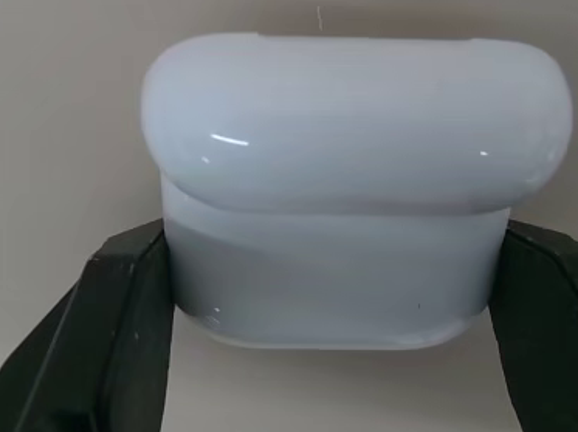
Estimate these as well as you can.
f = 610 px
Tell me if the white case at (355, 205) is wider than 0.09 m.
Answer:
nope
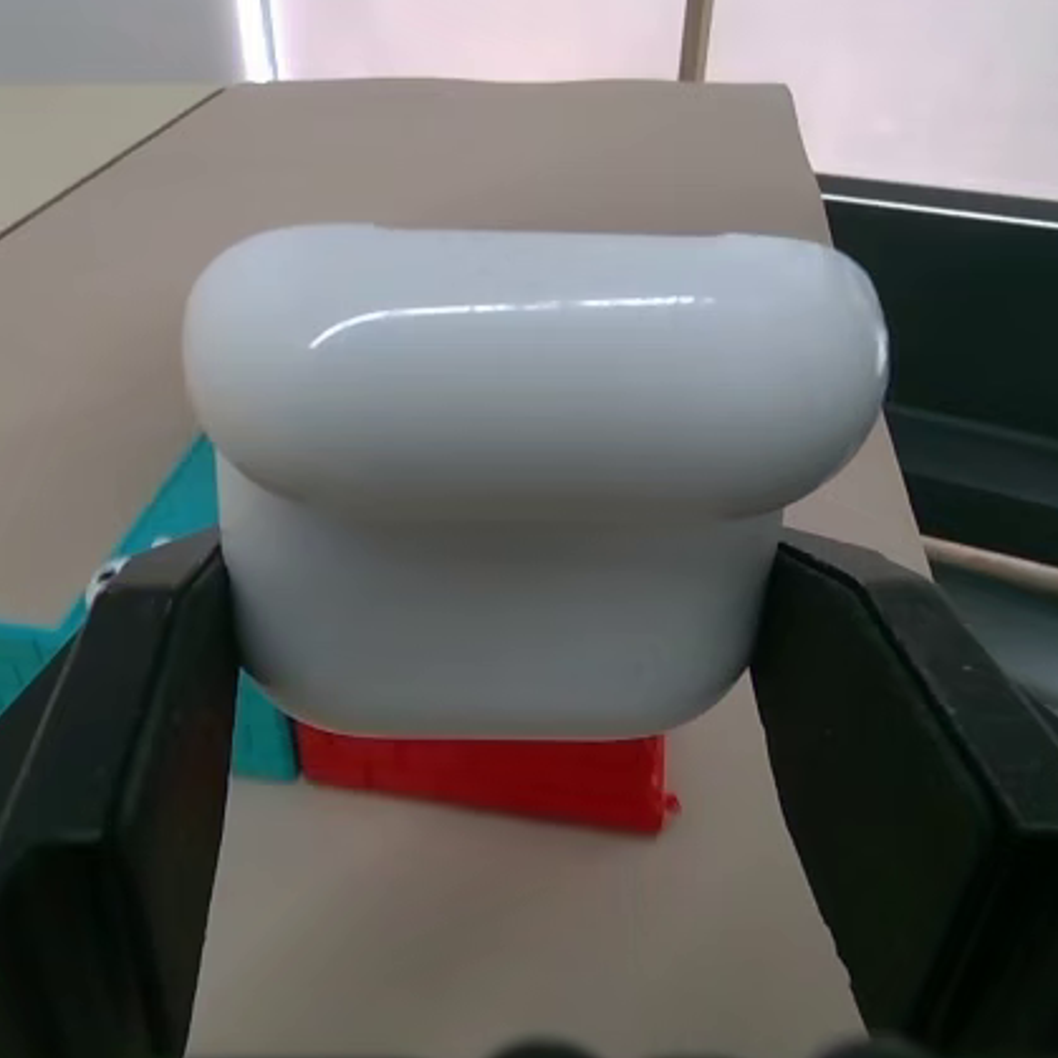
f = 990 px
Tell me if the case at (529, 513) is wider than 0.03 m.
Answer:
yep
